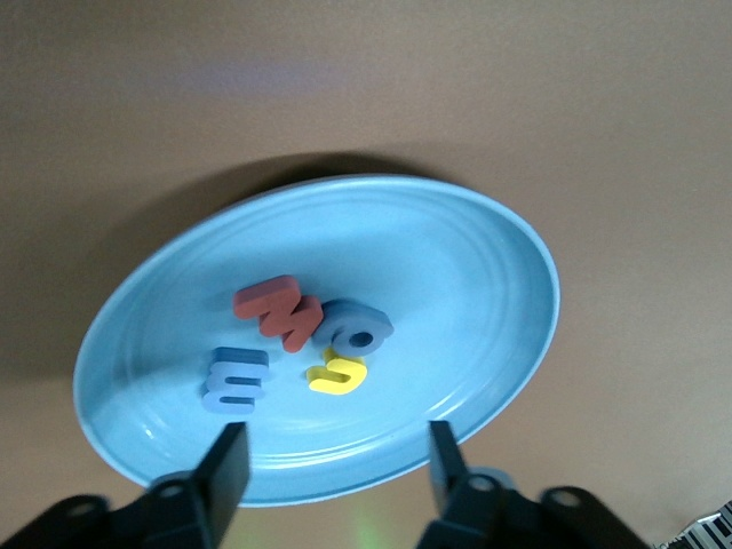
In gripper terms, how much left/right and up/down until the tool tip points at the sky-blue plate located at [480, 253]? Report lengths in cm.
5.8 centimeters to the right and 6.6 centimeters up, roughly.
how far in front of the tool tip is the sky-blue plate, along the approach
Report lengths in cm.
Approximately 2.8 centimeters.
